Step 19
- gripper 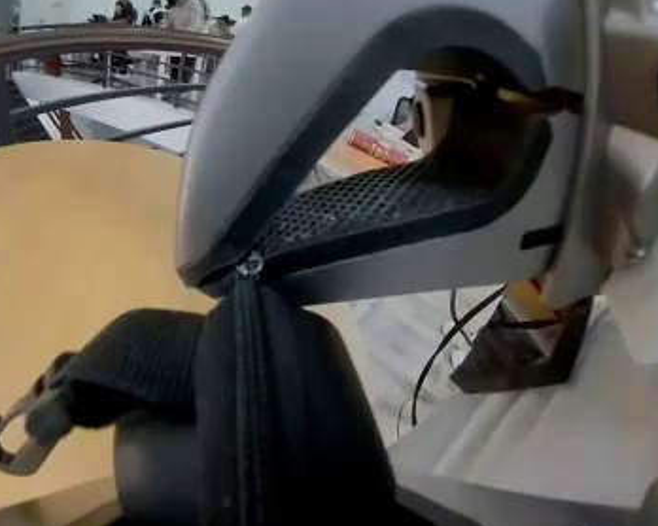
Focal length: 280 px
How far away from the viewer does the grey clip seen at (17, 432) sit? I'd estimate 12 cm.
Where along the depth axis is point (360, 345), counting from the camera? Depth: 39 cm.
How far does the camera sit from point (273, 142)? Somewhere near 5 cm.
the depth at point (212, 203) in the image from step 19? Estimated at 5 cm.
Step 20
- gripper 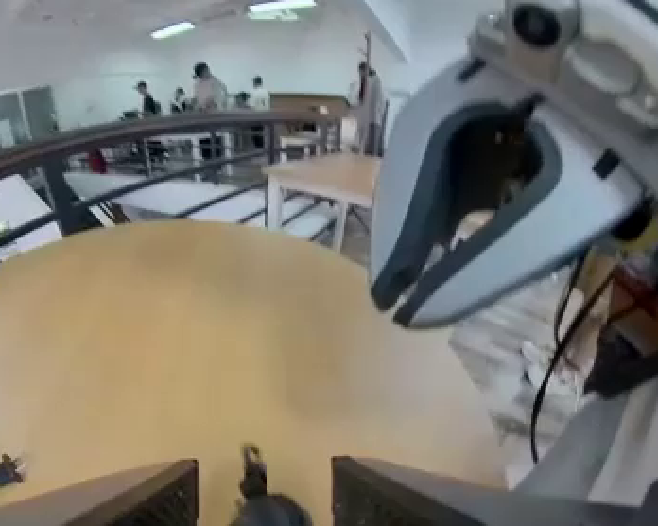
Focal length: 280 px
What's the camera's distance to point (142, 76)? The depth is 453 cm.
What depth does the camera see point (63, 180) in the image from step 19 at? Around 38 cm.
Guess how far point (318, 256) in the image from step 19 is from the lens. Looks like 7 cm.
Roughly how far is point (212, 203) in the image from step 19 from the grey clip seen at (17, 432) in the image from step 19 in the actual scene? Just about 28 cm.
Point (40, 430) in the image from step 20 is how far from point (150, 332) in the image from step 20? 18 cm
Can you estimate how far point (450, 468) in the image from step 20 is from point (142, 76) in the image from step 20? That's roughly 684 cm.
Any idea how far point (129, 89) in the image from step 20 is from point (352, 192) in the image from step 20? My estimate is 597 cm.
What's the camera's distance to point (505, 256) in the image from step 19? Looks like 7 cm.
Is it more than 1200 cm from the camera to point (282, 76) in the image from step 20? Nope.
